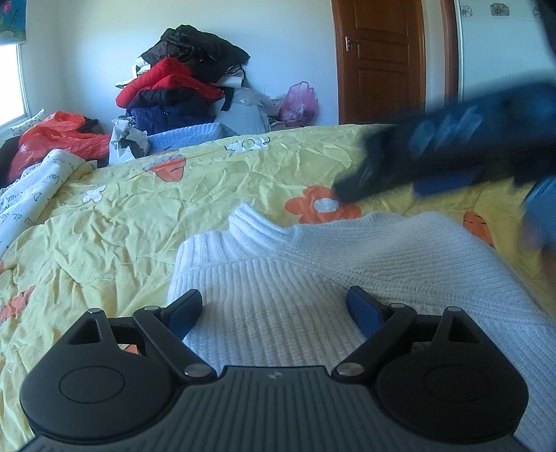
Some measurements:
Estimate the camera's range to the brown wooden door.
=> approximately 179.1 cm
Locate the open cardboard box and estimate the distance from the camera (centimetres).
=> I can't find the open cardboard box in this picture.
